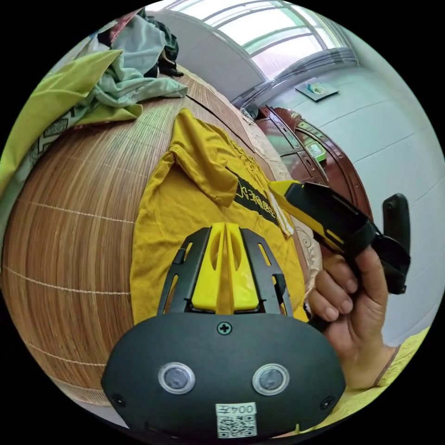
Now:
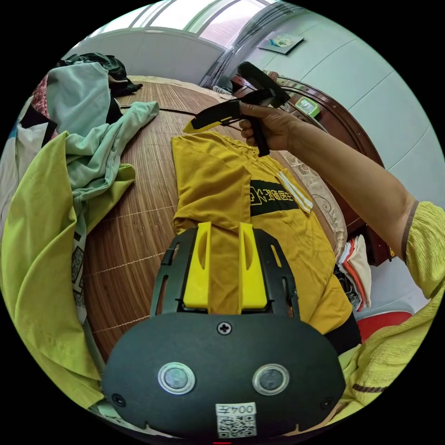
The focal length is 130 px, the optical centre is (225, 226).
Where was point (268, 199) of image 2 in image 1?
[250, 198]
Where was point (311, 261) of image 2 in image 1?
hidden
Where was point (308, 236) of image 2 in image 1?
[281, 253]
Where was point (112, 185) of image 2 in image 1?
[119, 108]
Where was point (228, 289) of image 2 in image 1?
[166, 242]
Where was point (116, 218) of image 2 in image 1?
[105, 131]
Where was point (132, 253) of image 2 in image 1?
[96, 157]
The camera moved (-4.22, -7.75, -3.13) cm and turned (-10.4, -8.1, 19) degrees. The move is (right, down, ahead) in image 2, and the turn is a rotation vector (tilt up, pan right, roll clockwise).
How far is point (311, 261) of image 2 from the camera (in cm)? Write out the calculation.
In image 1: hidden, so can't triangulate
Depth by eye ≈ 30.5 cm
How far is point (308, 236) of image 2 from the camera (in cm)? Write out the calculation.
In image 1: (281, 253)
Lens distortion: too large to triangulate
Depth by eye ≈ 35.8 cm
